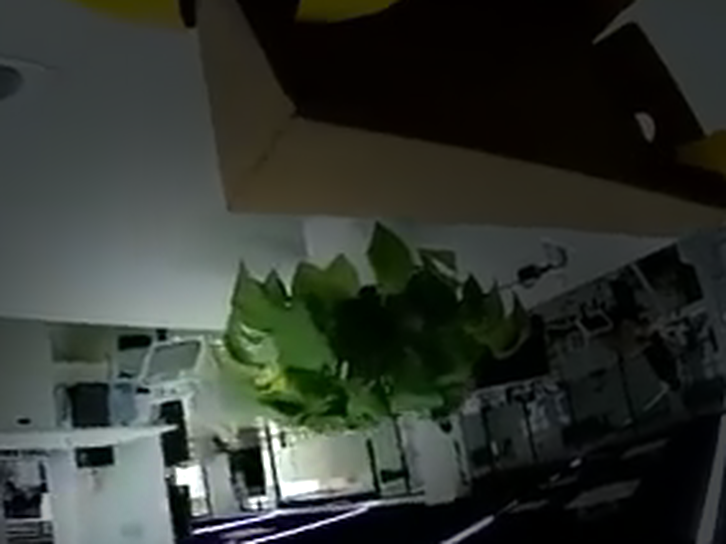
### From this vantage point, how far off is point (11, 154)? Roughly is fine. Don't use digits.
Forty-one centimetres

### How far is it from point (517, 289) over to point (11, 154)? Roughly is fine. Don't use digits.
One hundred twenty-eight centimetres

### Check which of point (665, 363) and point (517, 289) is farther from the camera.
Point (665, 363)

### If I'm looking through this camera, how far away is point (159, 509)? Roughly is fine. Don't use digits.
Four hundred eighty-three centimetres

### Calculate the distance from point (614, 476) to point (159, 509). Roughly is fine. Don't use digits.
Four hundred ninety-eight centimetres

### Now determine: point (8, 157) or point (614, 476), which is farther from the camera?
Point (614, 476)

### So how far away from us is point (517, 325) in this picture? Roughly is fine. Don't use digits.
Sixty-four centimetres

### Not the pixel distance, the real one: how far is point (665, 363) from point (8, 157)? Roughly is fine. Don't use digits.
Six hundred two centimetres

